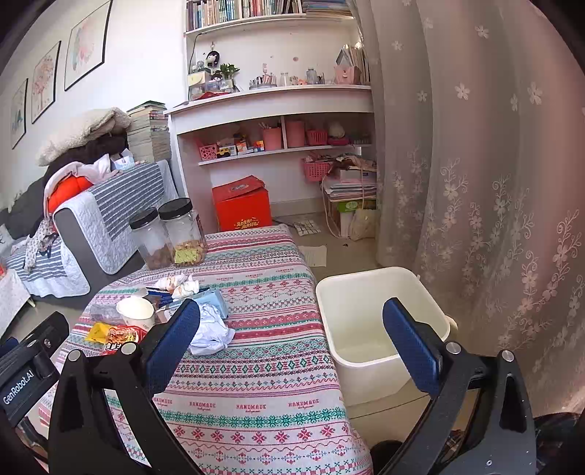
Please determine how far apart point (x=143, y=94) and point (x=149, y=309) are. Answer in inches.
53.4 inches.
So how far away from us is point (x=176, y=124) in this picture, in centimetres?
78.0 centimetres.
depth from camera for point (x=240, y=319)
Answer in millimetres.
387 millimetres.
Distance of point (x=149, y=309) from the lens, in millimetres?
311 millimetres.
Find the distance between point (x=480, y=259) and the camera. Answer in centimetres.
42.1 centimetres.
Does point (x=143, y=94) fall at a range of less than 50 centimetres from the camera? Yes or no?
No.
